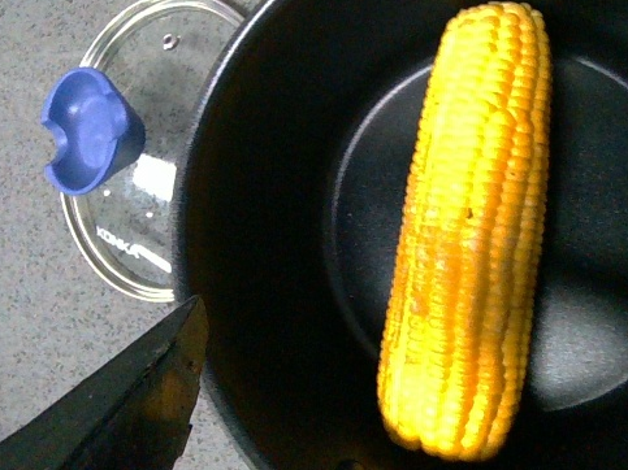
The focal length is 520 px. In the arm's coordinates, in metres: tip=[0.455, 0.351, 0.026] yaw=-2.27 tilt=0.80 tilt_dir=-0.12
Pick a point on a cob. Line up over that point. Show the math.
Cob: at (470, 226)
Where the gripper would land: (503, 290)
Gap right in the picture: about -0.009 m
Gap up in the picture: about 0.020 m
Picture right, in the arm's axes = (cos(yaw), sin(yaw)) = (cos(-2.27), sin(-2.27)) = (-0.644, -0.765)
Picture up, in the arm's axes = (-sin(yaw), cos(yaw)) = (0.765, -0.644)
Move = gap right * picture right + gap up * picture up = -0.009 * (-0.644, -0.765) + 0.020 * (0.765, -0.644) = (0.021, -0.006) m
Goal = tip + move = (0.455, 0.351) + (0.021, -0.006) = (0.476, 0.345) m
Length of the move = sqrt(0.021^2 + (-0.006)^2) = 0.022 m
Lined up already (within 0.02 m)? 0.022 >= 0.02, so no
